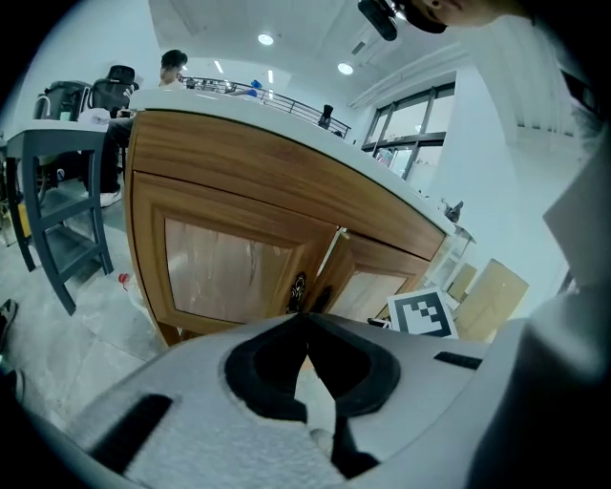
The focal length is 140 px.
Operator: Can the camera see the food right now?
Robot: No
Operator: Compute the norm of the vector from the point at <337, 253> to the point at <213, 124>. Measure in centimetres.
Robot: 21.3
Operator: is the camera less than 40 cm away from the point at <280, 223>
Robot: Yes
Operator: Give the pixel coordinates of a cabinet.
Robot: <240, 180>
